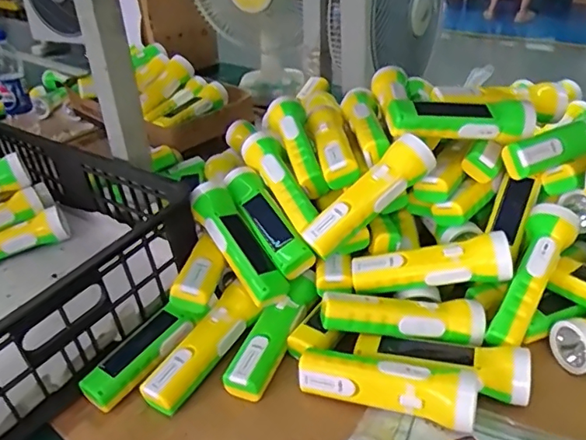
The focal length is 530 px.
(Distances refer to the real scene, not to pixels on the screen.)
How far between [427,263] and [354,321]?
0.343 ft

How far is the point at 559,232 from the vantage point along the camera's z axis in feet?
1.860

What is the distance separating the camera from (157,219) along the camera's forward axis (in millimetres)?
577

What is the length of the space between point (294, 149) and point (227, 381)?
292mm

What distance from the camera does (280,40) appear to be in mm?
1295

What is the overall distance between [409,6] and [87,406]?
807 mm

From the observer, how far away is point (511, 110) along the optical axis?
619 mm

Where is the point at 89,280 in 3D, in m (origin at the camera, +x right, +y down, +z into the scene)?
(-0.206, 0.061, 0.535)

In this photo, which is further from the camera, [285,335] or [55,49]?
[55,49]

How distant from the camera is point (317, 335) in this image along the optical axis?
56.2 centimetres

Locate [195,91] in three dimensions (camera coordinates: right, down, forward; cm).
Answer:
(-19.8, -26.1, 107.3)

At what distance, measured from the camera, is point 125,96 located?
673mm

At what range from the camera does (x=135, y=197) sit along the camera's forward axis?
728mm

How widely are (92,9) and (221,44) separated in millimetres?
851

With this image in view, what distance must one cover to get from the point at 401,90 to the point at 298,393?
41.4cm

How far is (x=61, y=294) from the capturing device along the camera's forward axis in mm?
511

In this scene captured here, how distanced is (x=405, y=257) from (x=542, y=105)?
0.877ft

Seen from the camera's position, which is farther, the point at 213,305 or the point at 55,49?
the point at 55,49

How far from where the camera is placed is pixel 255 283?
1.892ft

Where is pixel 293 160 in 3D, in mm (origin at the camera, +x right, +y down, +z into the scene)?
(0, -73, 650)

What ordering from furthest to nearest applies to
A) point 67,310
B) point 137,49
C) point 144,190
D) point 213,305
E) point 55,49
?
1. point 55,49
2. point 137,49
3. point 144,190
4. point 213,305
5. point 67,310

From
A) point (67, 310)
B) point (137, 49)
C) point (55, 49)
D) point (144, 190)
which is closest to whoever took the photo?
point (67, 310)
